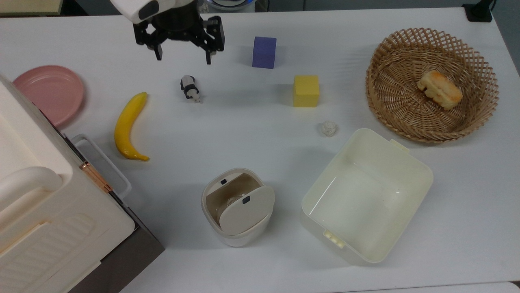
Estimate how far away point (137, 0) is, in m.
0.477
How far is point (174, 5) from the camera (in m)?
0.510
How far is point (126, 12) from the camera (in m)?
0.478
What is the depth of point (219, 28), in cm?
61.0
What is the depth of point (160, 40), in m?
0.617
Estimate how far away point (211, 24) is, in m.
0.595
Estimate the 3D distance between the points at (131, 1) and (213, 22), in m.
0.150
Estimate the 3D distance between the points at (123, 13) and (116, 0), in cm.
1.9
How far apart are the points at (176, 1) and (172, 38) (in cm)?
12.1
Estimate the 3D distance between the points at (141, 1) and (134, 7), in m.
0.011
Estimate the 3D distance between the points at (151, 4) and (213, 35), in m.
0.139
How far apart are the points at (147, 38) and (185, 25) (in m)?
0.110
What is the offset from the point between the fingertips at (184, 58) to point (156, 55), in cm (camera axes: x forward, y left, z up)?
-2.2, 4.7, 0.1
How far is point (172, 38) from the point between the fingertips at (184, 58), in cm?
6.8
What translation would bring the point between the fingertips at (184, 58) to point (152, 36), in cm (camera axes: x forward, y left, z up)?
-4.5, 4.6, 2.9
